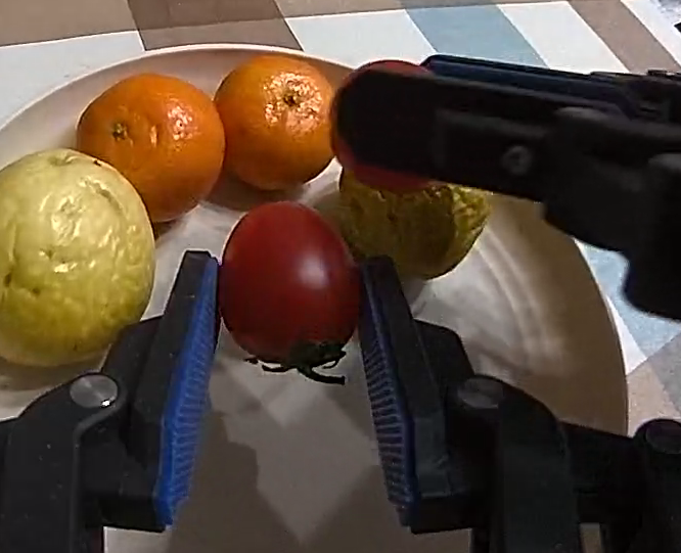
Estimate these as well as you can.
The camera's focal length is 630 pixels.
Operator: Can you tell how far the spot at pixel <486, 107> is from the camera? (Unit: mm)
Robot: 99 millimetres
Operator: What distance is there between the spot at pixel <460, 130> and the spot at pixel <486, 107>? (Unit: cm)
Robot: 0.6 centimetres
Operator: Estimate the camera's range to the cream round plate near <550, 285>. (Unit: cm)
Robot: 20.1 centimetres
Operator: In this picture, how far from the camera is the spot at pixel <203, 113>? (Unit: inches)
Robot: 6.4 inches
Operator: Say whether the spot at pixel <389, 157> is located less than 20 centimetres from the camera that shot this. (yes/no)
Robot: yes
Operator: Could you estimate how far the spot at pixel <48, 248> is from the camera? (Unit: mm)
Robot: 117 millimetres
